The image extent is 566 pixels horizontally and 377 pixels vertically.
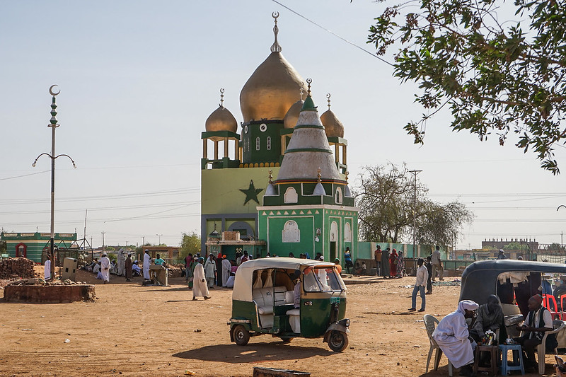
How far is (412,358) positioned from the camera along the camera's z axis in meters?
11.9

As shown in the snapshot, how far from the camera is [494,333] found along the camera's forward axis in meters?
10.4

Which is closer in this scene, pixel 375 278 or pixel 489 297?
pixel 489 297

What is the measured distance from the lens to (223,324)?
55.9ft

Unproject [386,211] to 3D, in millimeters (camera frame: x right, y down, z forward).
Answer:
(8000, 1802, 57250)

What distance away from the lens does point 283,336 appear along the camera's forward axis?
42.6 feet

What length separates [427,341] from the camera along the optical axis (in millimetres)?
13969

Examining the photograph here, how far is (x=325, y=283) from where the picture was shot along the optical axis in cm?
1309

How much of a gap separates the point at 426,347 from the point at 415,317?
561cm

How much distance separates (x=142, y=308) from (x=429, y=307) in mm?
8209

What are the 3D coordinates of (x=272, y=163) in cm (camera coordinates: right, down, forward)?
(-66, -158, 4741)

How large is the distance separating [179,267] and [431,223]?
22.0 m

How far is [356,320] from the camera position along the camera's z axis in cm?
1772

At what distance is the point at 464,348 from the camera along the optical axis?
33.6 ft

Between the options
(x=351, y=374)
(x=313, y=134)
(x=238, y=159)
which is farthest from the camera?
(x=238, y=159)

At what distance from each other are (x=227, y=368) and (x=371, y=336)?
4.63 metres

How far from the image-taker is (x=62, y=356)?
11891 mm

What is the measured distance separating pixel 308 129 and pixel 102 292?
1712 centimetres

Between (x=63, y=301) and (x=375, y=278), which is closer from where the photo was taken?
(x=63, y=301)

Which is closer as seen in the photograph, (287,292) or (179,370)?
(179,370)

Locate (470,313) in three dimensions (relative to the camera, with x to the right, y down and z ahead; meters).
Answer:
(2.65, 1.77, 10.50)

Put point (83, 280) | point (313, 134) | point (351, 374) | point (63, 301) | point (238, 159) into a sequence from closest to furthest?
1. point (351, 374)
2. point (63, 301)
3. point (83, 280)
4. point (313, 134)
5. point (238, 159)

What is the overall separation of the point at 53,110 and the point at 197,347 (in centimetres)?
1437
